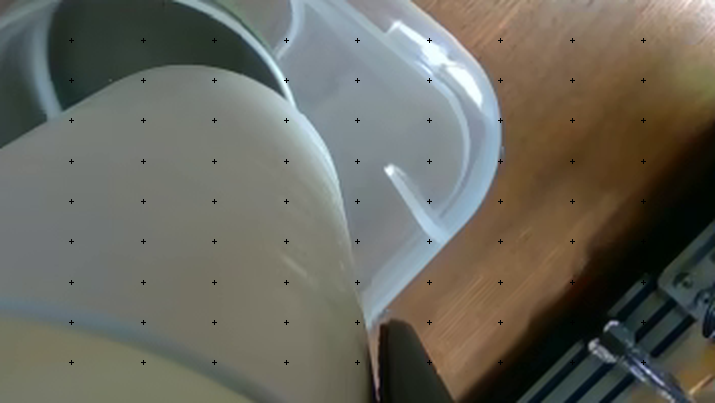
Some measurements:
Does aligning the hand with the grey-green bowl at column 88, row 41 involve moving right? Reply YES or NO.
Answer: NO
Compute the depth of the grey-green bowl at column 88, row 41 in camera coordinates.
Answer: 0.237 metres
